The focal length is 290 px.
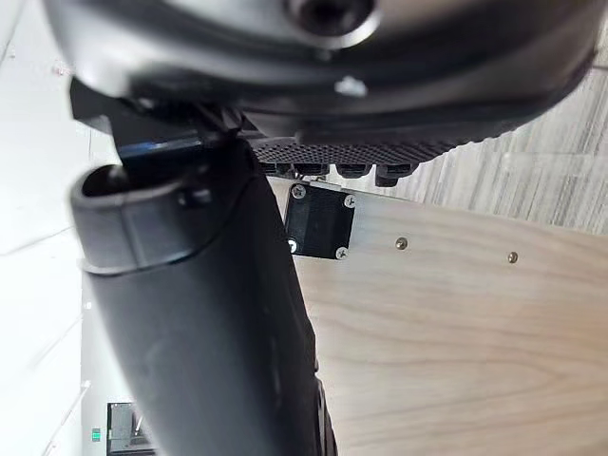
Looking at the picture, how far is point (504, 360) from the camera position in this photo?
0.742ft

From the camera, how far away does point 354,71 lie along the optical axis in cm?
4.4

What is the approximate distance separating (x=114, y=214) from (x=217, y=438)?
0.04m

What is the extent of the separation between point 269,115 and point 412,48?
0.084 feet

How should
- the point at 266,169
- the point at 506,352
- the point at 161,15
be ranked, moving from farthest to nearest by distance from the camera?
the point at 506,352
the point at 266,169
the point at 161,15

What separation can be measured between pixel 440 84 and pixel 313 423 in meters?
0.07

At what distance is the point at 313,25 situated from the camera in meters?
0.04

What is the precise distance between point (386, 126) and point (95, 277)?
0.06m

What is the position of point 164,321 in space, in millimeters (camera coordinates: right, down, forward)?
(-24, 15, 47)

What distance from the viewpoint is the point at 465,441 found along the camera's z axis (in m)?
0.23

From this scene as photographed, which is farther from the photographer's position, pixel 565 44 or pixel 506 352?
pixel 506 352

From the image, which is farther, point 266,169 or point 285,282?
point 266,169

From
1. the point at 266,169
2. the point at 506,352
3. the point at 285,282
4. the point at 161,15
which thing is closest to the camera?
the point at 161,15

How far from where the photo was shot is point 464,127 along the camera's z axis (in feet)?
0.18

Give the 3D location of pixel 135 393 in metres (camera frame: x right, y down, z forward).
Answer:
(-0.030, 0.028, 0.050)

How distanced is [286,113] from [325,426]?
0.263ft

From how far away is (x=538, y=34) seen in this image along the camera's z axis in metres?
0.04

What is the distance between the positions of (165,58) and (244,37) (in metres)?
0.01

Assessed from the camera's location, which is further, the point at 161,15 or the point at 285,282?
the point at 285,282

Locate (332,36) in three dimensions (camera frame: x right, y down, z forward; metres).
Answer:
(0.003, -0.027, 0.040)

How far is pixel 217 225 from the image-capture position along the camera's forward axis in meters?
0.05

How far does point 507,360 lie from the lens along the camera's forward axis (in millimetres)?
226

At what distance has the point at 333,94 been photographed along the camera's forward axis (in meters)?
0.05
